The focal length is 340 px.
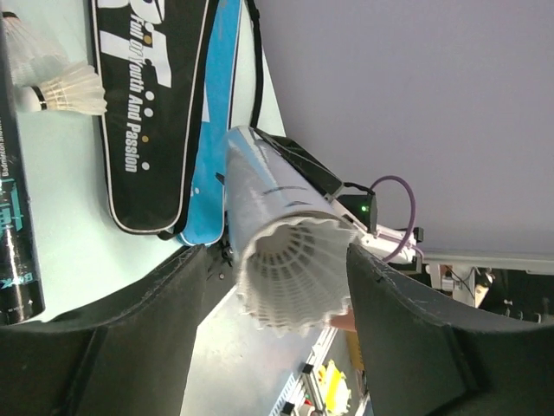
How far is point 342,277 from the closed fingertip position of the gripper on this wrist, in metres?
0.05

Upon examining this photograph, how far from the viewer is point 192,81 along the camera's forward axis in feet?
1.82

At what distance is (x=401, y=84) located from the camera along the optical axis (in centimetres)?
74.5

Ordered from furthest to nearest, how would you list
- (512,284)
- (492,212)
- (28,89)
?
(512,284)
(492,212)
(28,89)

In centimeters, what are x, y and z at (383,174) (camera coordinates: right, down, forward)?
(26.7, -9.2, 87.0)

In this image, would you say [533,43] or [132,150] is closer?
[132,150]

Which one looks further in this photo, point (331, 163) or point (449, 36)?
point (331, 163)

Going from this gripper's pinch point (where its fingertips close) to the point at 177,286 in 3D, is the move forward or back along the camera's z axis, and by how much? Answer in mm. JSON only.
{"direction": "back", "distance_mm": 44}

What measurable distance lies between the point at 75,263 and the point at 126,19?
338 millimetres

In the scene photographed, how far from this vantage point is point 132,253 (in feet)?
1.61

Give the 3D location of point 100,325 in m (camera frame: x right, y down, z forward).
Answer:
(-0.033, 0.021, 0.063)

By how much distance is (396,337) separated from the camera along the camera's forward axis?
0.09 m

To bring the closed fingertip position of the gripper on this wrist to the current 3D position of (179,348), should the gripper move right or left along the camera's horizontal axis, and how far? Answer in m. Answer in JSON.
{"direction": "left", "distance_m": 0.030}

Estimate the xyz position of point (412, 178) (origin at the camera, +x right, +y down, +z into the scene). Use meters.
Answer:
(0.330, -0.081, 0.840)

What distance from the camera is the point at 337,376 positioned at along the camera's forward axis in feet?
8.21

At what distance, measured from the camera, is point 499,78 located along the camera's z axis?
25.91 inches

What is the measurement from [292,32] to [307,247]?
2.453 ft

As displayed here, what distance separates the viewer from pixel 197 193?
581 millimetres

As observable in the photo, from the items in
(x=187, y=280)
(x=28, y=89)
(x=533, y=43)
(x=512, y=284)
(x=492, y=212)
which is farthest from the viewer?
(x=512, y=284)

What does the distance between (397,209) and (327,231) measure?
782mm

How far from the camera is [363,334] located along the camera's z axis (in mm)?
119

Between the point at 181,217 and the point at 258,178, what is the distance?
12.48 inches

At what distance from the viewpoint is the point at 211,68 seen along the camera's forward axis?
618 mm

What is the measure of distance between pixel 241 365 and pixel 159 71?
22.61 inches

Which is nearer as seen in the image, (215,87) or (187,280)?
(187,280)

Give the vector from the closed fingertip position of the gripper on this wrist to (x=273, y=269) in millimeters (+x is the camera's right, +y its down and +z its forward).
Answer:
(-2, 16, 46)

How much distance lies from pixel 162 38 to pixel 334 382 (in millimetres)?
2554
